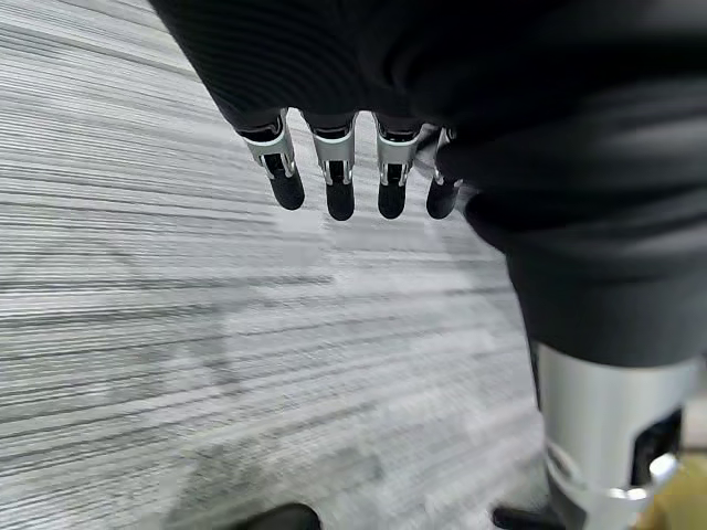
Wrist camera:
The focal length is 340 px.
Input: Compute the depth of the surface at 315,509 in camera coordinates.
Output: Looks like 42.6 centimetres.
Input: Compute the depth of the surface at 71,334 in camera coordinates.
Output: Looks like 35.8 centimetres.
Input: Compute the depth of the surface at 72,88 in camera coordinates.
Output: Looks like 43.3 centimetres.
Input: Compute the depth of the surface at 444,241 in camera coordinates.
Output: Looks like 72.9 centimetres.
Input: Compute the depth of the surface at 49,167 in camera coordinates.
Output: Looks like 39.4 centimetres.
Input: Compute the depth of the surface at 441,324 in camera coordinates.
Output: Looks like 64.1 centimetres.
